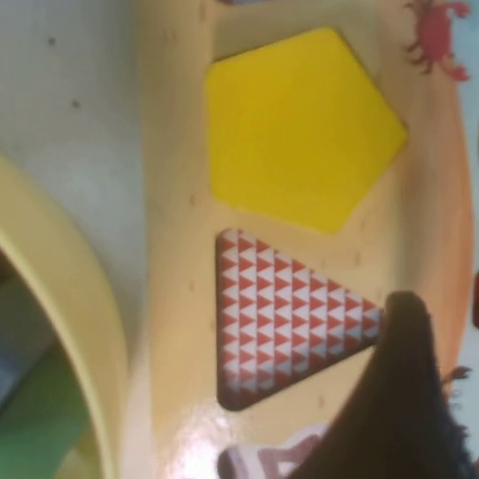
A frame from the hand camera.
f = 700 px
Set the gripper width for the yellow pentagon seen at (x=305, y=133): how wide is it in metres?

0.033

